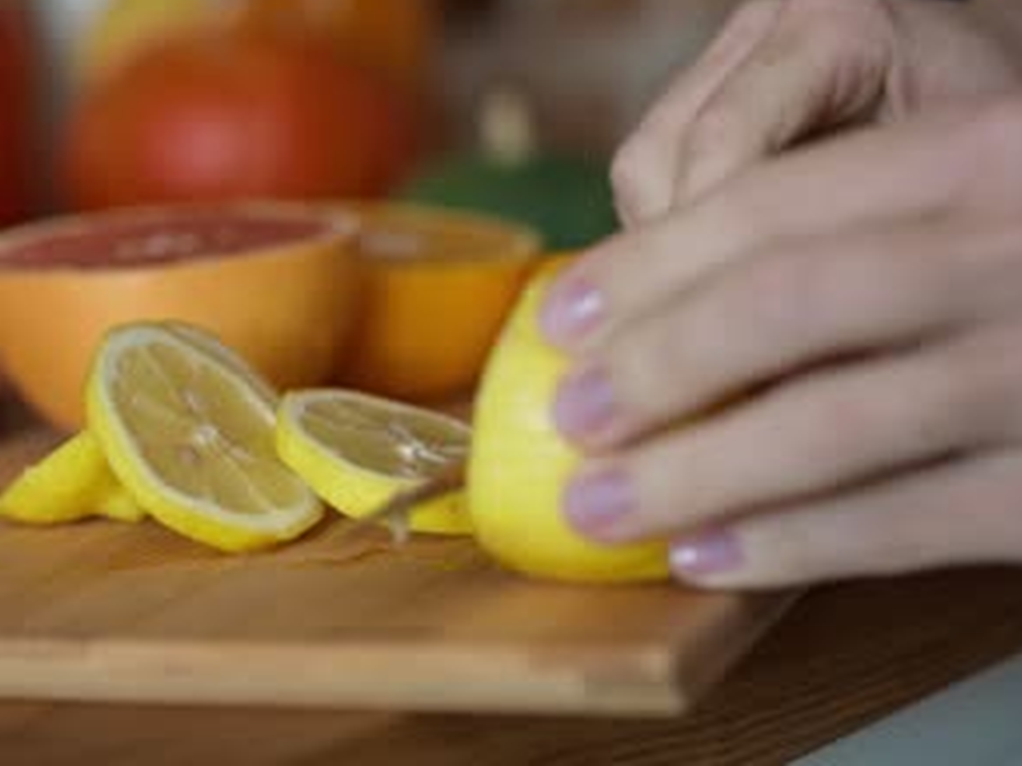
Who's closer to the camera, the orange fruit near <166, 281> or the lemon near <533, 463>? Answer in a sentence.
Of the orange fruit near <166, 281> and the lemon near <533, 463>, the camera is closer to the lemon.
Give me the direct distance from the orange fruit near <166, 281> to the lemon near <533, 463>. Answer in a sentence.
Between the orange fruit near <166, 281> and the lemon near <533, 463>, the distance is 0.212 metres.
